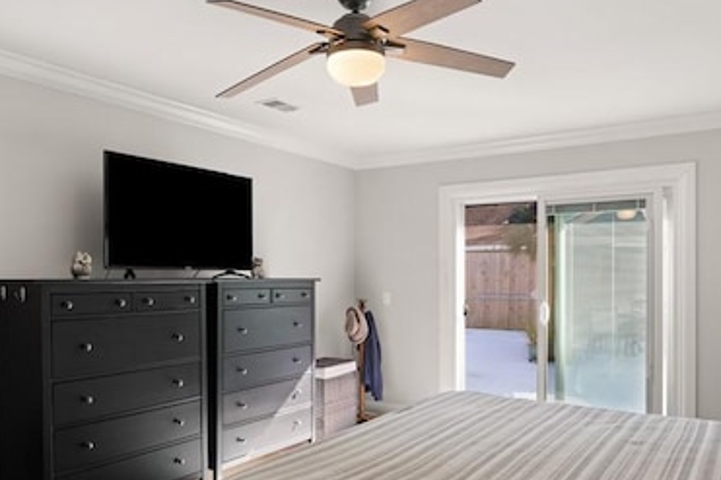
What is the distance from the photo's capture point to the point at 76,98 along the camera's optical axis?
3629 mm

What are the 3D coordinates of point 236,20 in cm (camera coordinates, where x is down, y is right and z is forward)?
(-96, -55, 281)

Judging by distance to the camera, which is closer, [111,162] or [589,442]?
[589,442]

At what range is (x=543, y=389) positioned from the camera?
4933 mm

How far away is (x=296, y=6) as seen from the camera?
2723mm

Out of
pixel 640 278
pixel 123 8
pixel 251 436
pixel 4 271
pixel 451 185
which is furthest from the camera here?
pixel 451 185

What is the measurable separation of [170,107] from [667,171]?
352 cm

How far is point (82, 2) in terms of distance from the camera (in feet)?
8.77

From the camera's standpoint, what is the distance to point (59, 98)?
3543mm

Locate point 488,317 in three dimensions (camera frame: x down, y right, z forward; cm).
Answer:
(109, 178, 826)

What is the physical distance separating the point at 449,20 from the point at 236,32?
0.98 metres

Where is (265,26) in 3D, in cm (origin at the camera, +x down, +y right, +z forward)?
(-95, -43, 286)

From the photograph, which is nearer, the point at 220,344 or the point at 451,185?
the point at 220,344

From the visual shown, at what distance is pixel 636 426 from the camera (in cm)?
254

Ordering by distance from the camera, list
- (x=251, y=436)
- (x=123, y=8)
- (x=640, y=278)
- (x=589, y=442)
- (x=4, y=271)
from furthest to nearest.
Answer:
(x=640, y=278) → (x=251, y=436) → (x=4, y=271) → (x=123, y=8) → (x=589, y=442)

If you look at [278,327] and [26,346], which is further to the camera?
[278,327]

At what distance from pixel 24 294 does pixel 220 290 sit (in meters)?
1.12

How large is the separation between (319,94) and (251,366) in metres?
1.79

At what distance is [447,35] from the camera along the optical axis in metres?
2.93

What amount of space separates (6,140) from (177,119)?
1150mm

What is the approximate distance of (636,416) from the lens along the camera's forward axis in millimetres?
2723

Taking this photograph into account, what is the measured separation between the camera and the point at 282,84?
372 centimetres

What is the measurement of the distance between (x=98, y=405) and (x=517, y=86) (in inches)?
116
